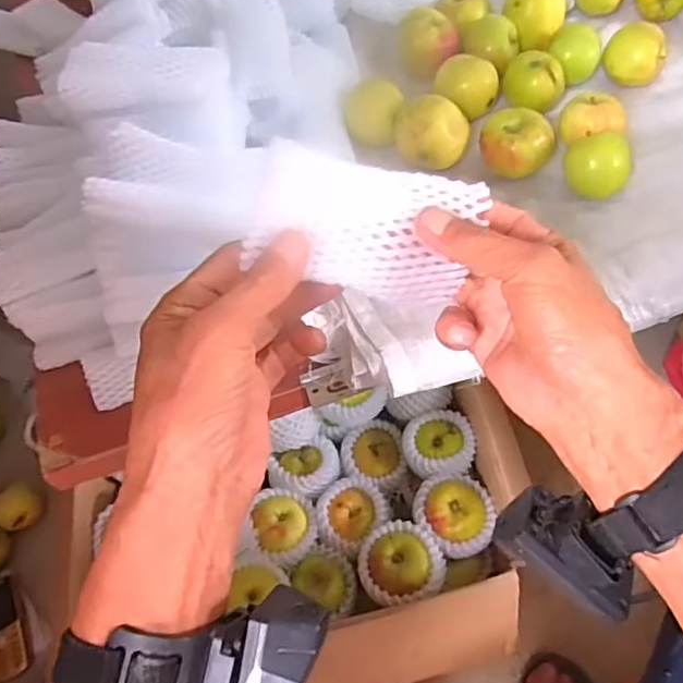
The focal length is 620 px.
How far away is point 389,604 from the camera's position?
582 mm

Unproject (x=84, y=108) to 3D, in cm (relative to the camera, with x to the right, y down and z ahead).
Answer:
(-20.4, -18.6, 50.0)

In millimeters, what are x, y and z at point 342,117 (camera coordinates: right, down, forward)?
(1, -216, 592)

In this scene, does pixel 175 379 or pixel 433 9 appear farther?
pixel 433 9

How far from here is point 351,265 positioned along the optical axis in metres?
0.33

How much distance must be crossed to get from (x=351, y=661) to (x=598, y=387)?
1.650 ft

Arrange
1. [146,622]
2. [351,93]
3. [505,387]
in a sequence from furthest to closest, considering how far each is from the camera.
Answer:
1. [351,93]
2. [505,387]
3. [146,622]

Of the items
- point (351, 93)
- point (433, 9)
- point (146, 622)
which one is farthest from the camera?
point (433, 9)

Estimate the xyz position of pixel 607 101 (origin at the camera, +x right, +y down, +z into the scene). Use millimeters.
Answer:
(248, -223, 561)

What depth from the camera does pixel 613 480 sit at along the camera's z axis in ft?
0.93

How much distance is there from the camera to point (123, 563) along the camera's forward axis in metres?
0.25

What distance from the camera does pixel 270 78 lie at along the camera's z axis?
595 mm

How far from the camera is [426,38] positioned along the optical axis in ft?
2.11

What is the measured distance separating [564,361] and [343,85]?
1.435ft

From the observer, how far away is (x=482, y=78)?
59.9 centimetres

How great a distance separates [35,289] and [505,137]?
1.362 ft

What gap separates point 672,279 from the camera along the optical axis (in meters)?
0.50

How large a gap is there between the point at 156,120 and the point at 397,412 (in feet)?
1.25

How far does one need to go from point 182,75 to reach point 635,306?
0.41m

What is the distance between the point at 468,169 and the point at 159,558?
0.47 m

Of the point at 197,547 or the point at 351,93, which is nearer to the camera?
the point at 197,547

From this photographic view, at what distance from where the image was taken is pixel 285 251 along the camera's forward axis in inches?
12.01
